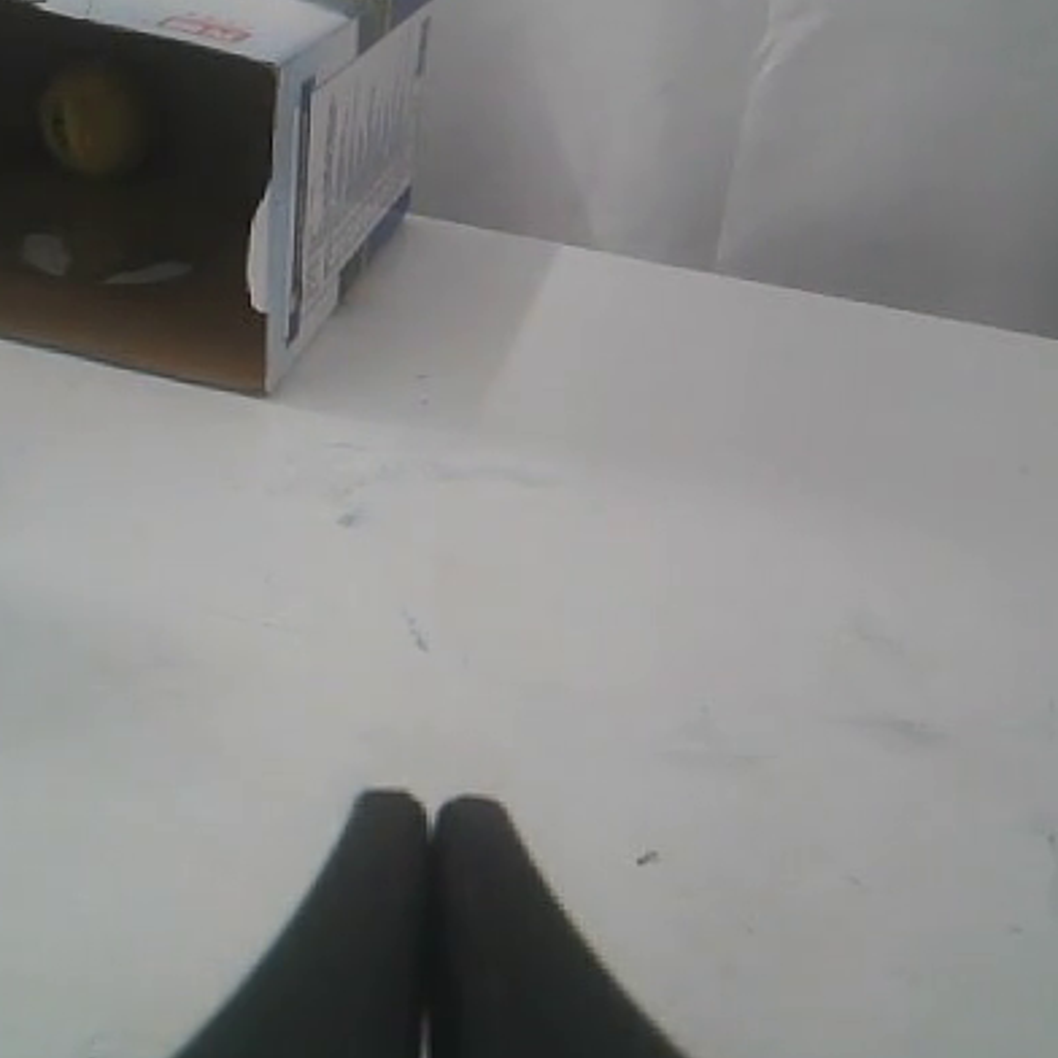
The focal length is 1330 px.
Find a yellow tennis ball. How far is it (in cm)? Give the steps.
Location: (87, 117)
Endpoints: (44, 129), (143, 113)
Size in pixels = √((143 − 44)² + (129 − 113)²) = 100 px
Actual size ≈ 5.0 cm
Depth = focal length × actual size ÷ size in pixels = 1330 × 5.0 ÷ 100 = 66.5 cm
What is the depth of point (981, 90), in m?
0.695
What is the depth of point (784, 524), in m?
0.505
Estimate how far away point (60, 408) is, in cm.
51.4
